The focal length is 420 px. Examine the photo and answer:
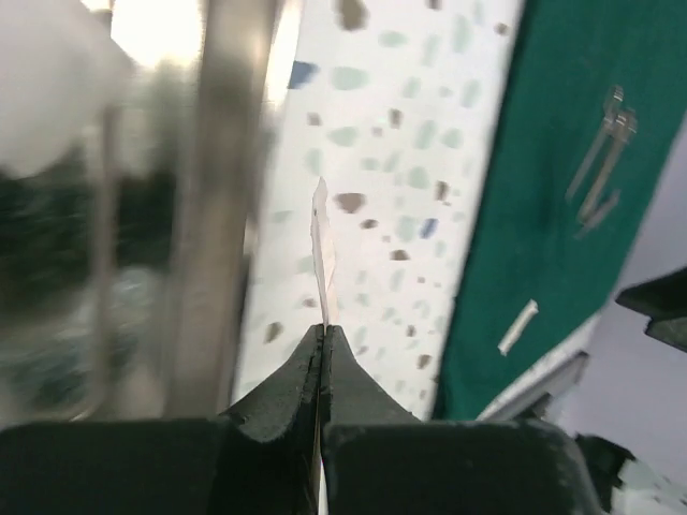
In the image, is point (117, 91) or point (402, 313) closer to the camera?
point (117, 91)

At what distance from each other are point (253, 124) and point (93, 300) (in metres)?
0.09

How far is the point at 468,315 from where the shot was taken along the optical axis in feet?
1.20

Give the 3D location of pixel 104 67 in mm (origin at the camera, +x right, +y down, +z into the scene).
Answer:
(-64, -50, 107)

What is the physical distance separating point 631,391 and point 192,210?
922 millimetres

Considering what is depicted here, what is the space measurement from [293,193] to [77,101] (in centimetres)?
9.7

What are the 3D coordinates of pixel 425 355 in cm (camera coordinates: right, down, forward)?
(6.3, 7.9, 35.1)

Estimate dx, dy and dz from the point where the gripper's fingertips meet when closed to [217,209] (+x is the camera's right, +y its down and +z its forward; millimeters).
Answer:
(-46, -45, 23)

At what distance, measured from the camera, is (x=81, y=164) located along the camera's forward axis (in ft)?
0.43

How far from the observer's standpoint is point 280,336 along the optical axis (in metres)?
0.22

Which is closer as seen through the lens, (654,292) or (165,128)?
(165,128)

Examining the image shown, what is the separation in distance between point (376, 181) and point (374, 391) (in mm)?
158

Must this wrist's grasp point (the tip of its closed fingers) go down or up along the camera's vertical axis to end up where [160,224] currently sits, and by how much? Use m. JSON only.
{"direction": "up", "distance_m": 0.038}

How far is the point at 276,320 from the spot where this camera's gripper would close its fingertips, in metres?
0.08

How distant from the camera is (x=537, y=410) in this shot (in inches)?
27.15

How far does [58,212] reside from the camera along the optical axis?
0.432 ft

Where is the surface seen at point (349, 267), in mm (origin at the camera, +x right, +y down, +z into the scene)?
(-1, 4, 242)

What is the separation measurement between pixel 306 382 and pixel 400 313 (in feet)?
0.69

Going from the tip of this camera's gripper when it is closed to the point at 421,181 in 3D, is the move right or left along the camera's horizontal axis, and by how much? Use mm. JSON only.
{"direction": "right", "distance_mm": 52}

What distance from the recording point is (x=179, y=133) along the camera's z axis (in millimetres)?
149

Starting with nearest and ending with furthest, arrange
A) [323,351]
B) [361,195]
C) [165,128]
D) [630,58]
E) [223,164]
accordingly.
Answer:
[323,351] → [165,128] → [223,164] → [361,195] → [630,58]

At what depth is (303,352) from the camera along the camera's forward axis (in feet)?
0.38

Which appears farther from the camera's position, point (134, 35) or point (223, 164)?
point (223, 164)

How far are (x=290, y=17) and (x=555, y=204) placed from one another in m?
0.34

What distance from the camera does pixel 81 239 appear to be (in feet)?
0.46

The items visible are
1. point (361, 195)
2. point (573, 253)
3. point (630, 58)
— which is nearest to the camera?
point (361, 195)

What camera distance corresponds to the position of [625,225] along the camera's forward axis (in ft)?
2.11
